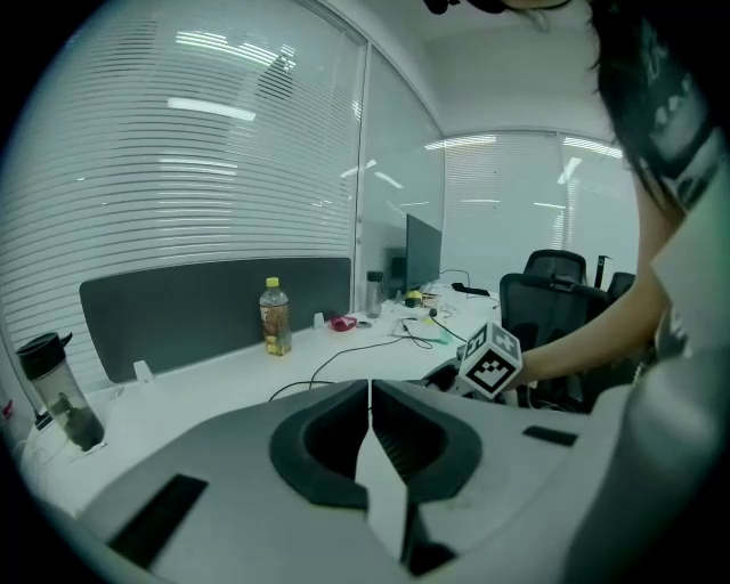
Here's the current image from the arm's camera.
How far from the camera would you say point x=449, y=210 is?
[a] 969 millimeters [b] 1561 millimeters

b

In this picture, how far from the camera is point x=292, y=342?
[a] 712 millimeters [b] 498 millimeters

b

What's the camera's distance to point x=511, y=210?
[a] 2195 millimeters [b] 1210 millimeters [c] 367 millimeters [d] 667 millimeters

b

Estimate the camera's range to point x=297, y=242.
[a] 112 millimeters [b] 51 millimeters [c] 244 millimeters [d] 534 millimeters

d

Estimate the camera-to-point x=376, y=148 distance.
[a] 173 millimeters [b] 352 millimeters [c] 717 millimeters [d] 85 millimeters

c

